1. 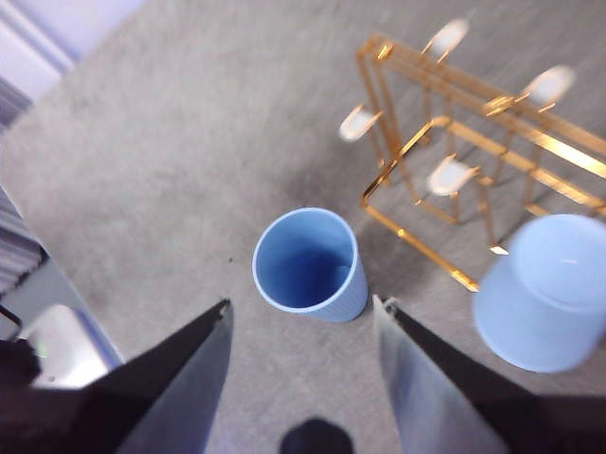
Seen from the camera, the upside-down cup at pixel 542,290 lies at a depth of 223mm.
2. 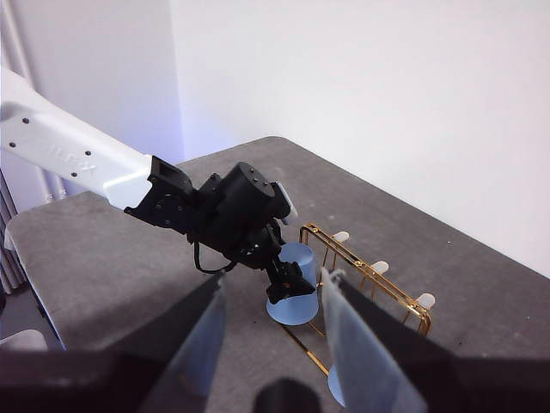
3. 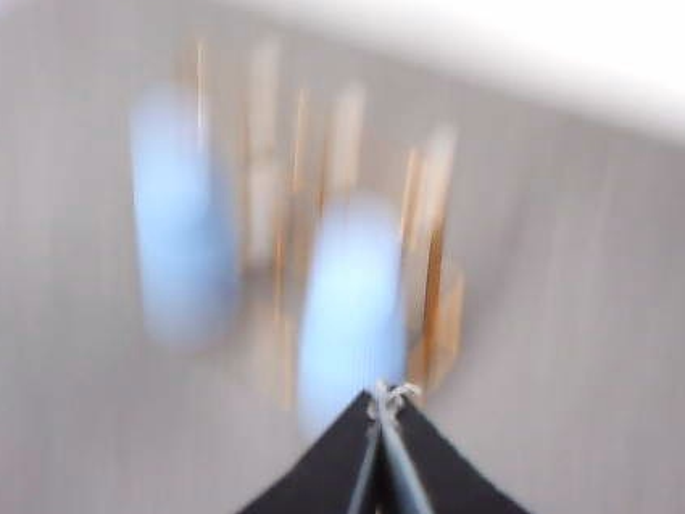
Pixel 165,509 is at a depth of 505mm.
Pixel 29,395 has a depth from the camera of 565mm.
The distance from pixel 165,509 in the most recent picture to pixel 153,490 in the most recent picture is 17mm.
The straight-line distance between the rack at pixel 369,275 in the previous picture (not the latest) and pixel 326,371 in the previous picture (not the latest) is 175mm.
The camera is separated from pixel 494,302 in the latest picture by 614mm.
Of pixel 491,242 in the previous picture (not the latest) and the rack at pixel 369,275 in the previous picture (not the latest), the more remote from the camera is pixel 491,242 in the previous picture (not the latest).
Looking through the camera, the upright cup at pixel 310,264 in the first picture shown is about 408mm away.
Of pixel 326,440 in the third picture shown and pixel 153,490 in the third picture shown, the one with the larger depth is pixel 153,490 in the third picture shown.
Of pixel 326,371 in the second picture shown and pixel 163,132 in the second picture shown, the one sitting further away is pixel 163,132 in the second picture shown.
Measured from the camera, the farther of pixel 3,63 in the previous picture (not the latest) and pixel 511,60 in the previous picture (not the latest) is pixel 3,63 in the previous picture (not the latest).
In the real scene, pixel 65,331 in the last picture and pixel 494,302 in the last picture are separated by 353mm, point to point.
